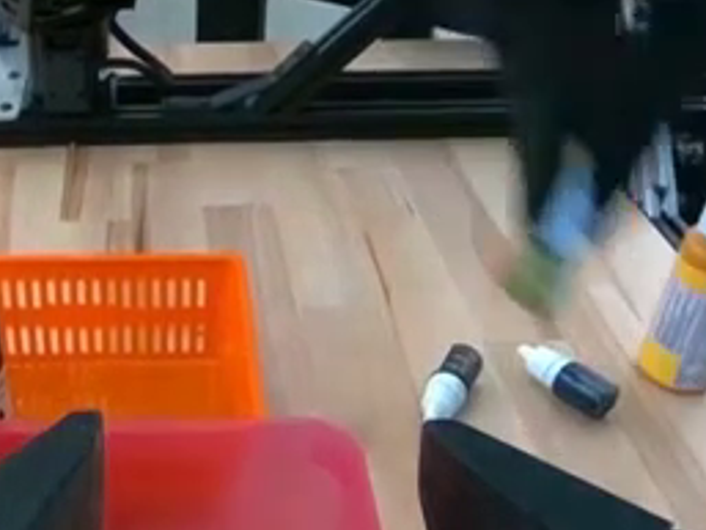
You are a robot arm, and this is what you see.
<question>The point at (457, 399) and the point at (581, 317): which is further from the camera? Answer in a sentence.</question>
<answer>My answer is the point at (581, 317).</answer>
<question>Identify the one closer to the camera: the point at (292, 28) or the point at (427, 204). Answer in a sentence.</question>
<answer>The nearer one is the point at (427, 204).</answer>
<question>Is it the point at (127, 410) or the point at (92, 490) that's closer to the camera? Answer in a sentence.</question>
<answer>That's the point at (92, 490).</answer>
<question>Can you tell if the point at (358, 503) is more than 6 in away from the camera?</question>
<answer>Yes</answer>
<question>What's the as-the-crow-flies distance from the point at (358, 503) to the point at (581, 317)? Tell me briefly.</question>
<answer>Estimated: 9 in.</answer>
